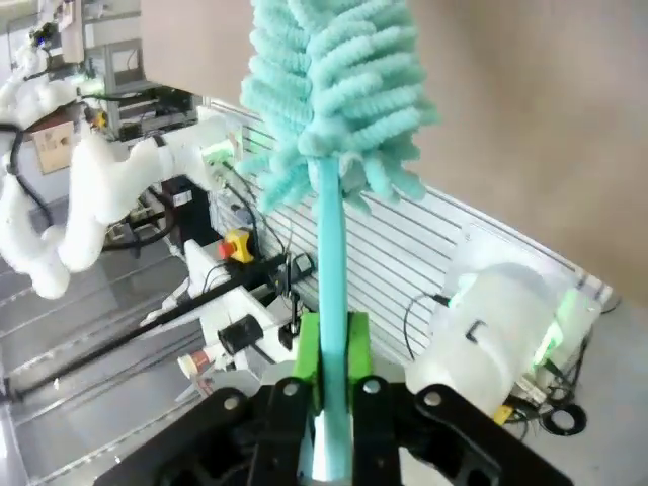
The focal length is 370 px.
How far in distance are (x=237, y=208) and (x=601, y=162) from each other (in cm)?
88.7

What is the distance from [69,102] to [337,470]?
2353 mm

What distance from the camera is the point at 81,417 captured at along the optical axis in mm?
2379

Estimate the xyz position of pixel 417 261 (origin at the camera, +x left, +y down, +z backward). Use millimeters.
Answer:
(-161, 20, -614)

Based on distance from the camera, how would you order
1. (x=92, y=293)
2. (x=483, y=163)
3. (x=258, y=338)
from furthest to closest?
(x=92, y=293)
(x=258, y=338)
(x=483, y=163)

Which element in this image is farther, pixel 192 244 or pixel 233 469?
pixel 192 244

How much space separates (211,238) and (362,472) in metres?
2.479

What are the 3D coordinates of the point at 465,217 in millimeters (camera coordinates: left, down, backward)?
(-209, -49, -512)

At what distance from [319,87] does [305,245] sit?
715 mm

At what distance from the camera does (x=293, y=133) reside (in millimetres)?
131

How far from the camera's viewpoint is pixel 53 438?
2.104 metres

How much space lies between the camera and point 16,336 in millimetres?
2793

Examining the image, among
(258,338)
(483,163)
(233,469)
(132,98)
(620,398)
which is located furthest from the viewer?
(132,98)

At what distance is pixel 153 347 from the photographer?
329.2 centimetres

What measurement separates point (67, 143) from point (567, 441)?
12.745 feet

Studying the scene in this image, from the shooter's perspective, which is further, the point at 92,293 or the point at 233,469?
the point at 92,293

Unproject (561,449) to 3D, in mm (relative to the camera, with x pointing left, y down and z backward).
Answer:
(-1139, 954, -1300)

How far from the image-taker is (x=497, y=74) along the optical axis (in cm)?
27.3

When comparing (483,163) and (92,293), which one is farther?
(92,293)

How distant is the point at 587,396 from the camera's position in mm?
1146

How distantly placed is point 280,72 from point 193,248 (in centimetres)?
106.9

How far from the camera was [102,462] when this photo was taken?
82.84 inches

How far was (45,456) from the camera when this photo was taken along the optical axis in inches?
76.40
